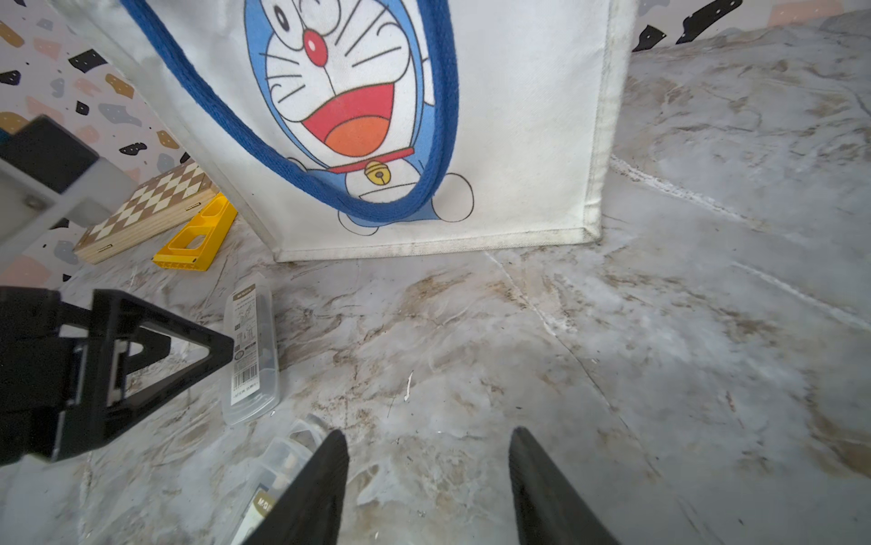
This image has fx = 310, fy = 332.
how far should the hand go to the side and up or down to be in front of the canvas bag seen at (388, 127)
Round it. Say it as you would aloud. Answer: Left three centimetres; up eight centimetres.
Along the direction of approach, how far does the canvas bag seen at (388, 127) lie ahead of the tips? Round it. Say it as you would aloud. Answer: Fifteen centimetres.
